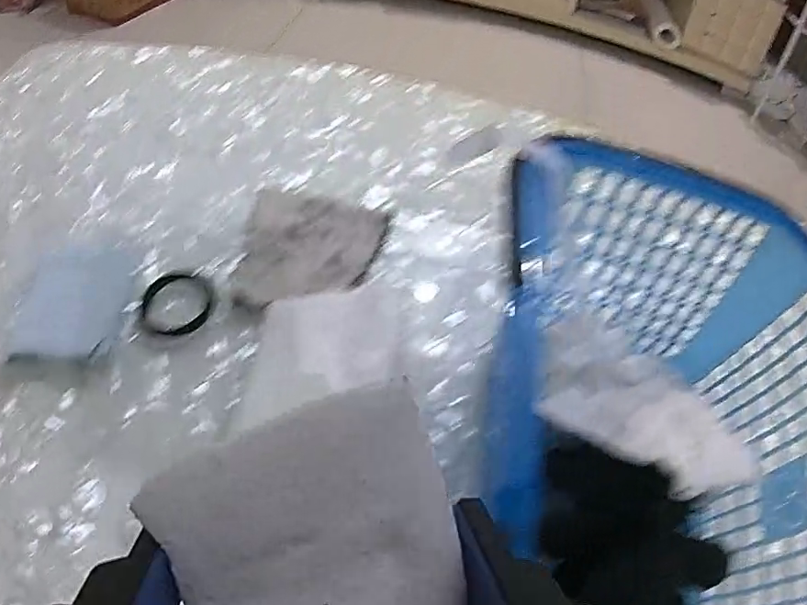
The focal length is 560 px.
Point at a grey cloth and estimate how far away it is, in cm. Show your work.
Position in the image: (308, 244)
Edge pixels: (246, 241), (366, 271)
Size in the image = sqrt((366 - 246)^2 + (271 - 241)^2) = 124 px
Physical size: about 7.4 cm
Depth = focal length * physical size / size in the image = 560 * 7.4 / 124 = 33.4 cm
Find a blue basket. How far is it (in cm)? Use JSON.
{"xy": [717, 285], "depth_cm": 25.2}
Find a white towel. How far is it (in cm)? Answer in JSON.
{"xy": [308, 538], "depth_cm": 9.9}
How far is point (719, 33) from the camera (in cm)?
107.1
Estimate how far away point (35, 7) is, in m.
1.501
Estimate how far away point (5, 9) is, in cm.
151.2
